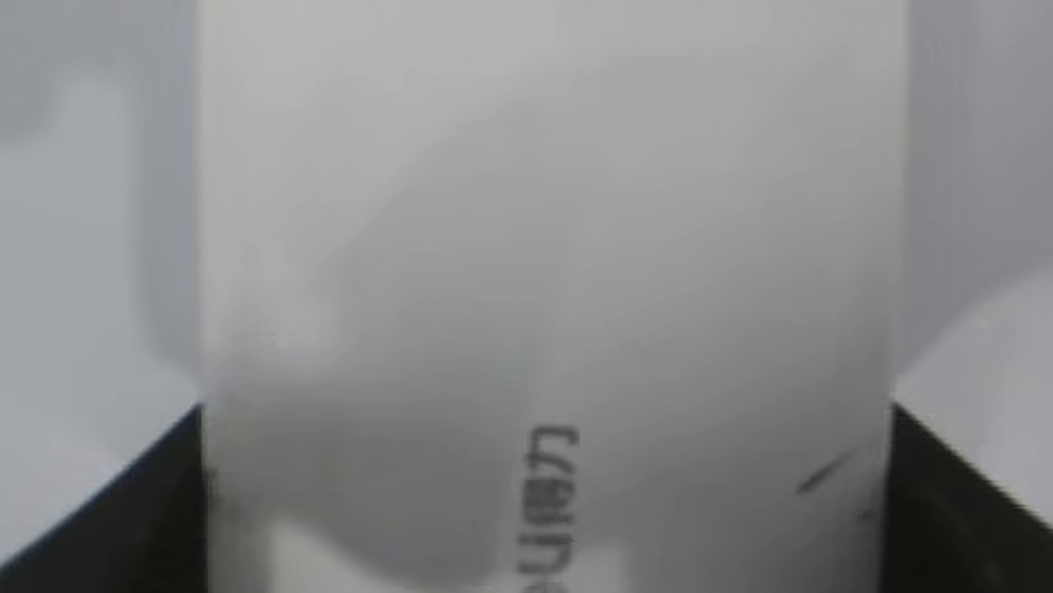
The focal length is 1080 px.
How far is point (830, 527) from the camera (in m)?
0.099
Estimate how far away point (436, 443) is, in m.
0.098
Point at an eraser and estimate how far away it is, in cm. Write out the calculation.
Position in the image: (545, 246)
Endpoints: (202, 290), (899, 290)
Size in pixels = 899 - 202 = 697 px
Actual size ≈ 6.3 cm
Distance from the camera = focal length · actual size / size in pixels = 1080 · 6.3 / 697 = 9.8 cm
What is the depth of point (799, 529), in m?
0.099
